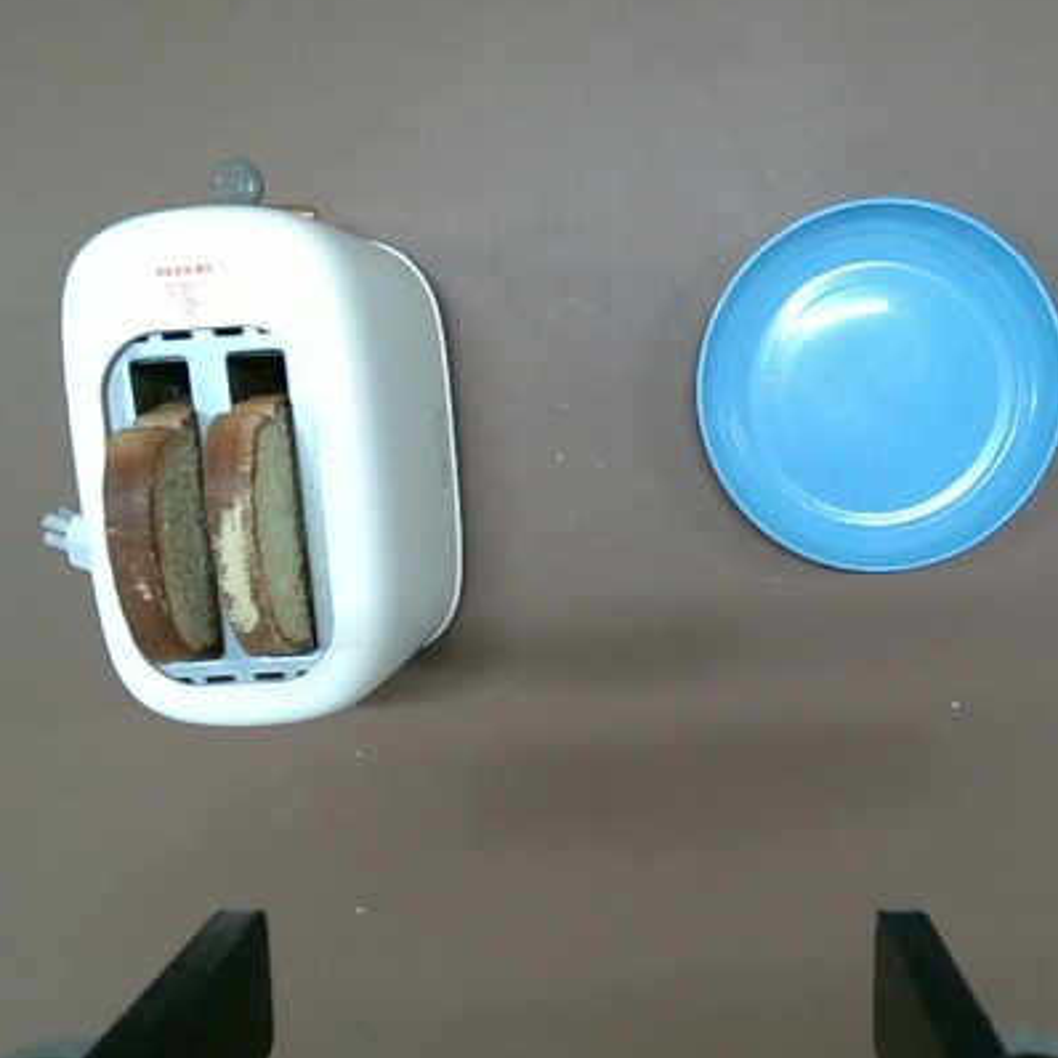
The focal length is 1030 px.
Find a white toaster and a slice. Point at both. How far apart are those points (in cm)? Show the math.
White toaster: at (221, 304), depth ≈ 41.2 cm
Slice: at (256, 532), depth ≈ 38.8 cm
Offset in the image plane ≈ 9.5 cm
Depth offset = 41.2 - 38.8 = 2.4 cm
Distance = sqrt(offset in the image plane^2 + depth offset^2) = sqrt(9.5^2 + 2.4^2) = 9.8 cm
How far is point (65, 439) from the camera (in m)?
0.588
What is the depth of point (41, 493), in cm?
59.3
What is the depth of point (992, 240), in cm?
53.2
